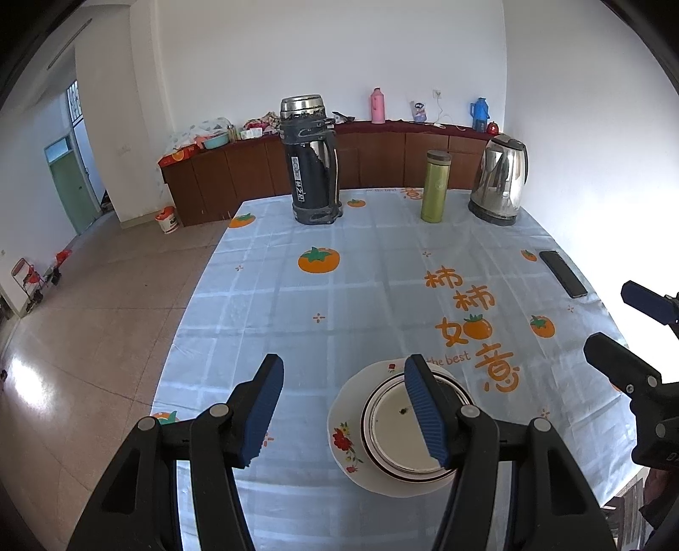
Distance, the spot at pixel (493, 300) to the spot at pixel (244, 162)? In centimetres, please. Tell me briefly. Around 235 cm, point to point.
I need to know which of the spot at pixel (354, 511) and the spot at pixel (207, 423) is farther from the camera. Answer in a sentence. The spot at pixel (354, 511) lies farther out.
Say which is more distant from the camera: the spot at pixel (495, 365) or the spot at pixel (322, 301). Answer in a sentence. The spot at pixel (322, 301) is the farther one.
